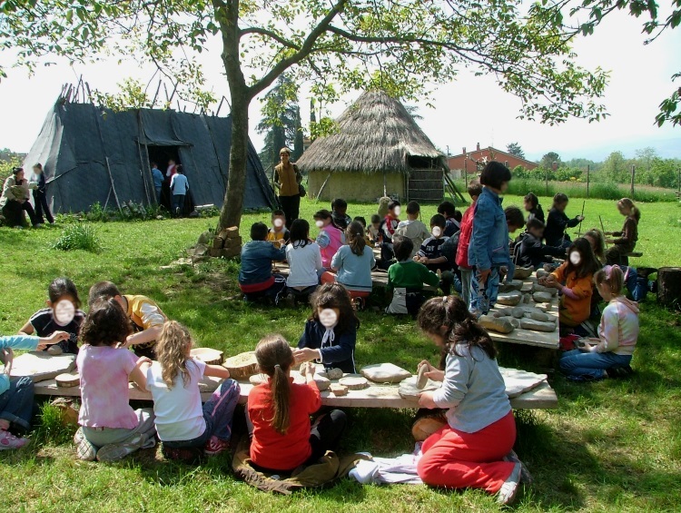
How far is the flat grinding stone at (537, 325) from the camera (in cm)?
545.3
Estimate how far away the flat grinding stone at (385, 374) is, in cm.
423.0
